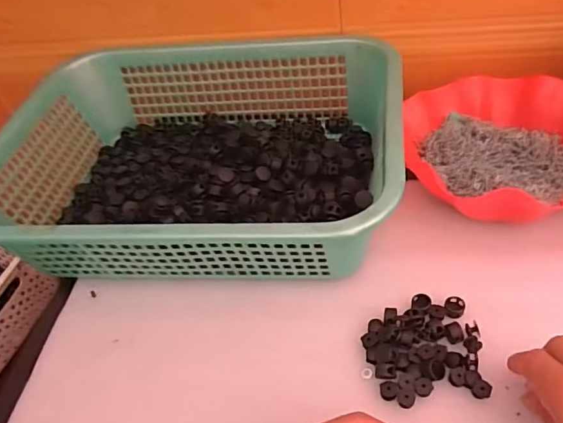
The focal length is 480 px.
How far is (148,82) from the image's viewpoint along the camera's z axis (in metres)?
0.630

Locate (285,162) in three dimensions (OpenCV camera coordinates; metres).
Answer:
(0.006, -0.050, 0.515)

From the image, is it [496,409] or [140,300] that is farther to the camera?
[140,300]

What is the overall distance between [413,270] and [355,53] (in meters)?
0.254

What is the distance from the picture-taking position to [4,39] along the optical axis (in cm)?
67.5

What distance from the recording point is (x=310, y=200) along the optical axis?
462mm

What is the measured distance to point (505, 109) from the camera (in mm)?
531

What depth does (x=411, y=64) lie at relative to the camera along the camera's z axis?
22.65 inches

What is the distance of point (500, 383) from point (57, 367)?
14.50 inches

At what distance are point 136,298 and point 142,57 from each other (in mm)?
303

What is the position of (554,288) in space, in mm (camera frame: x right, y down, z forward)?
(242, 68, 399)

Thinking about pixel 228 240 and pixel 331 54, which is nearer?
pixel 228 240

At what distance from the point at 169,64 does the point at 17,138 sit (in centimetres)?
18.6

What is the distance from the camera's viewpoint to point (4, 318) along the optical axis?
69.5cm

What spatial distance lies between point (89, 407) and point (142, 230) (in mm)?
154

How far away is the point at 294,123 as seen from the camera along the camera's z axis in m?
0.596

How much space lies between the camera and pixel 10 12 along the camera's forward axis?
2.119 ft

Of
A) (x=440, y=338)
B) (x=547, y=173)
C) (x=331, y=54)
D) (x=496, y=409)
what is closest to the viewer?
(x=496, y=409)

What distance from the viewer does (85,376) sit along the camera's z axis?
1.368 ft

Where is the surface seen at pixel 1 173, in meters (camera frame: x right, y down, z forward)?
(-0.264, -0.034, 0.500)

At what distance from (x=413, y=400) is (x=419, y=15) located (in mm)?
408

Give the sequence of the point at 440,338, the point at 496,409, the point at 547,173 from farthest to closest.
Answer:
the point at 547,173 > the point at 440,338 > the point at 496,409

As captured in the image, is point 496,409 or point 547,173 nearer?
point 496,409
